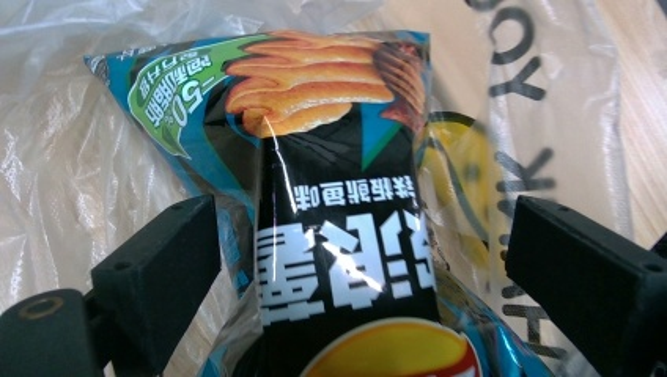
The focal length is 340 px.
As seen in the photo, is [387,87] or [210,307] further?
[210,307]

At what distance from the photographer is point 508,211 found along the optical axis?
17.7cm

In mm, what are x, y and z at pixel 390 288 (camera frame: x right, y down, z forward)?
(15, 26, 87)

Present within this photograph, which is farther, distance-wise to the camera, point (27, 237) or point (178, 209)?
point (27, 237)

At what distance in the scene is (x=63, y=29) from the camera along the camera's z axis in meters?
0.12

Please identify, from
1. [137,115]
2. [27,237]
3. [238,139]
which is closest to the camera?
[238,139]

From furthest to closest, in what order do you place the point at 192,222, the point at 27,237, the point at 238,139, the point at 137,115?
the point at 27,237 → the point at 137,115 → the point at 238,139 → the point at 192,222

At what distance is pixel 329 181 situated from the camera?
0.299ft

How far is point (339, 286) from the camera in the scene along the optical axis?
0.09 m

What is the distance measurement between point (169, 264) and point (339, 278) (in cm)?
3.9

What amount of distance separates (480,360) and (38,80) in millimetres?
194

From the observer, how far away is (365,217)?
90 mm

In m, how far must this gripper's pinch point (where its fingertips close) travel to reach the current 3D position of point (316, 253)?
0.03

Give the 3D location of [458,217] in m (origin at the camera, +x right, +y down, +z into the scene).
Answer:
(0.071, 0.017, 0.193)

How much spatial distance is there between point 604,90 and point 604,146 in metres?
0.02

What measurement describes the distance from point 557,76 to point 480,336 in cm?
12.5

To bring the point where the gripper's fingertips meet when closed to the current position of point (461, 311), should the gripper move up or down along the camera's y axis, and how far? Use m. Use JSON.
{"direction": "down", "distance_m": 0.034}

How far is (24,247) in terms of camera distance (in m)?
0.16

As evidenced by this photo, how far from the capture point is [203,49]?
0.12 meters

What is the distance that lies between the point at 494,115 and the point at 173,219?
167 millimetres

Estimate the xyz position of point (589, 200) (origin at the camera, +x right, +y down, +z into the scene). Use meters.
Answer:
(0.112, 0.005, 0.149)

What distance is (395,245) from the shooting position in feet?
0.29

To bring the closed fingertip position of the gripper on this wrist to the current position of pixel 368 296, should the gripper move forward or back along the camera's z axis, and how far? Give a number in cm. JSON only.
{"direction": "back", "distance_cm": 2.7}

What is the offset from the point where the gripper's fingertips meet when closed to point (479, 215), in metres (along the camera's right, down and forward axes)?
(0.073, 0.009, 0.078)

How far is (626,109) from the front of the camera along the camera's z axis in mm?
263

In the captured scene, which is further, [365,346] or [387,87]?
[387,87]

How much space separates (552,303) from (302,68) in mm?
97
